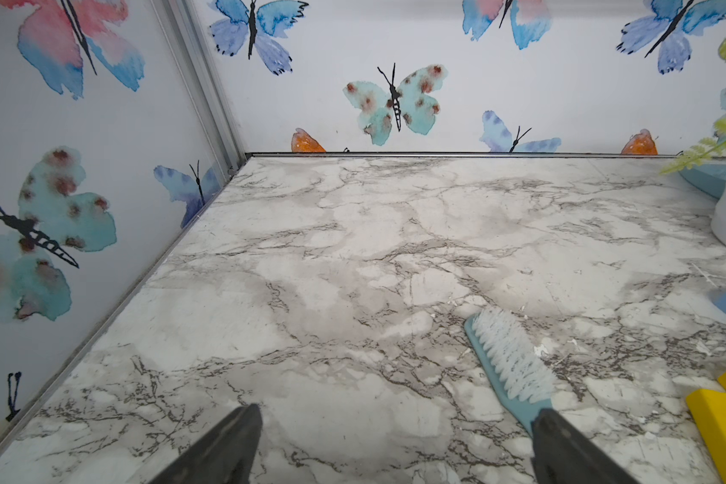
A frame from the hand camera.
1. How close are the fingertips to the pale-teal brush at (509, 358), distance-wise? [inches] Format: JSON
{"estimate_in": 5.1}
